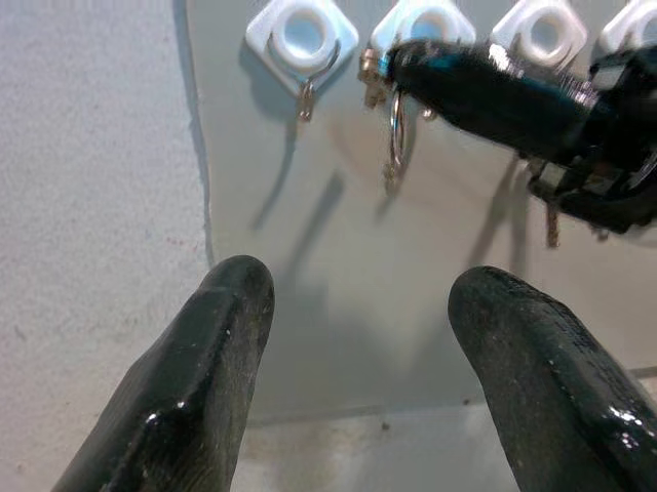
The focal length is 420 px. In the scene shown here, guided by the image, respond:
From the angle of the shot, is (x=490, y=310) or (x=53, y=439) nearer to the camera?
(x=490, y=310)

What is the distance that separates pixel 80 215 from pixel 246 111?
0.326 feet

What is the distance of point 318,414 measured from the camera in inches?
10.04

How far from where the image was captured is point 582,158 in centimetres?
15.1

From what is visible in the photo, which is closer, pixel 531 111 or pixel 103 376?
pixel 531 111

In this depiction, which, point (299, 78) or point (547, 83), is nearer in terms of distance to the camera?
point (547, 83)

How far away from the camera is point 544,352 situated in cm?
6.6

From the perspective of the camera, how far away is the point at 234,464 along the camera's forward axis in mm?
74

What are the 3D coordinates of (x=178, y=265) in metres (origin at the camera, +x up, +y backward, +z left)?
(-0.011, -0.221, 0.083)

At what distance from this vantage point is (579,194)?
0.157 m

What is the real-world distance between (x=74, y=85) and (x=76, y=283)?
98mm

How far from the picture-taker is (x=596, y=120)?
143 mm

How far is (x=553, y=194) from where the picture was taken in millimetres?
166

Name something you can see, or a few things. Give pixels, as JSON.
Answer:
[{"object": "ring", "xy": [395, 138]}]

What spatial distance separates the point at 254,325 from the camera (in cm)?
8.4

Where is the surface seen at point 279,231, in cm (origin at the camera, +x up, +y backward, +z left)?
(0.7, -22.3, 2.9)

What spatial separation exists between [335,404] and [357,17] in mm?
217

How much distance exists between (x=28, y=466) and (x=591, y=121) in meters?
0.323
